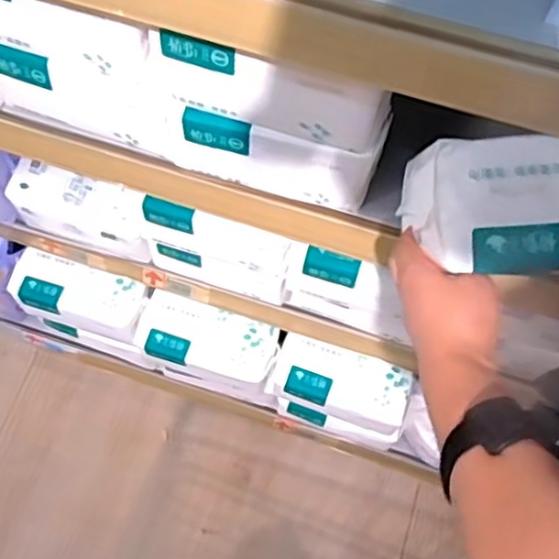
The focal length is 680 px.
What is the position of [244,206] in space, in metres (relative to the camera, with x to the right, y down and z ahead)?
(-0.038, -0.078, 0.737)

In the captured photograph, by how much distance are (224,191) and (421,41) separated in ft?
1.021

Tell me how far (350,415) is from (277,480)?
0.340 meters

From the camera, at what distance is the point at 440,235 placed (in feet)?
1.597

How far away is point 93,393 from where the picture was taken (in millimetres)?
1375

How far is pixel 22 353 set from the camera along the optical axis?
137.0 cm

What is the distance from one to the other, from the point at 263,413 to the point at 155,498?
27.8 cm

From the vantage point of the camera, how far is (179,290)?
40.73 inches

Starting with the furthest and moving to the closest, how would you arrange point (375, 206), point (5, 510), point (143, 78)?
1. point (5, 510)
2. point (375, 206)
3. point (143, 78)

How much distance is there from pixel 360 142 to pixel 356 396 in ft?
1.566

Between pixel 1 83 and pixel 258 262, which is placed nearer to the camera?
pixel 1 83

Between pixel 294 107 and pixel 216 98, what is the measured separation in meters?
0.073

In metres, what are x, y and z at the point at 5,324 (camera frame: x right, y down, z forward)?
(-0.502, 0.083, 1.237)

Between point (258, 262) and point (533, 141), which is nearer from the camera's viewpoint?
point (533, 141)

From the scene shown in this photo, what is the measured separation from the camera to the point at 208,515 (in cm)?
125.7

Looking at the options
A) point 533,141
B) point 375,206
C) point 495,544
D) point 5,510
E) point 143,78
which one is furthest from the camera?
point 5,510

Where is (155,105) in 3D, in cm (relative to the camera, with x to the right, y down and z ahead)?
(-11.8, -16.5, 65.0)

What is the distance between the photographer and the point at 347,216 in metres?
0.714

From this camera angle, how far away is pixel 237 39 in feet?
1.628

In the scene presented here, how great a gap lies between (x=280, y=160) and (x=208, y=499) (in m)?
0.814

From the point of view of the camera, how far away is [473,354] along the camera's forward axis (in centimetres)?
46.1

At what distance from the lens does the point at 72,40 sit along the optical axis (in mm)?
623

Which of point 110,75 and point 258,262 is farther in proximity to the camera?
point 258,262
